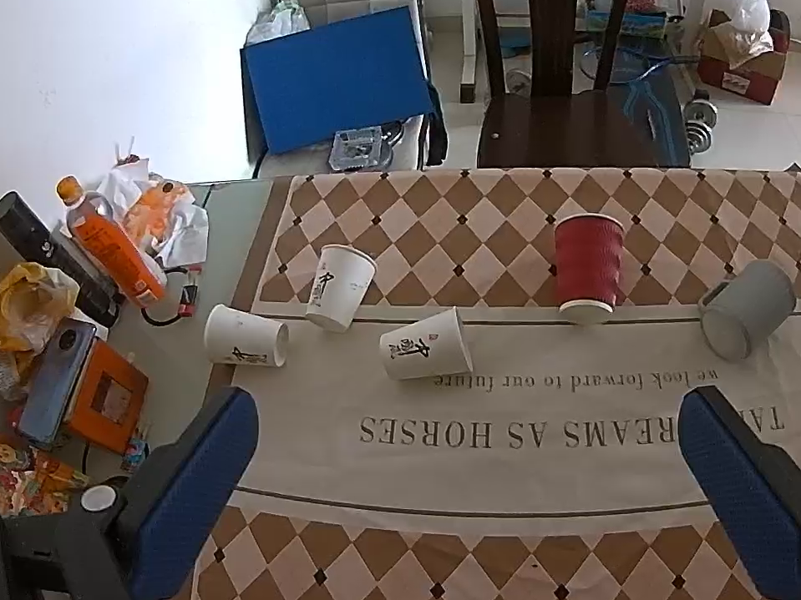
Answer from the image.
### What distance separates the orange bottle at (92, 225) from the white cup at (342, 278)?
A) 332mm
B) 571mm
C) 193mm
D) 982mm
A)

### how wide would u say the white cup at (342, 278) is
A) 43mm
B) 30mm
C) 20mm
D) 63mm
D)

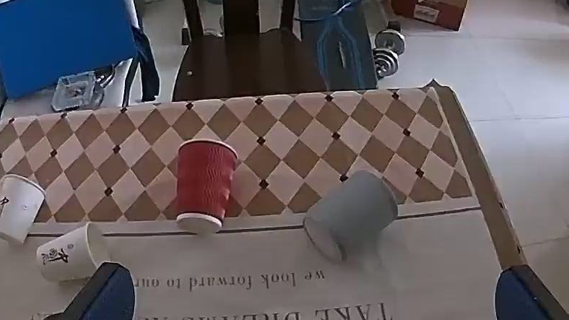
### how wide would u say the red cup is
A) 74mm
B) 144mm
A)

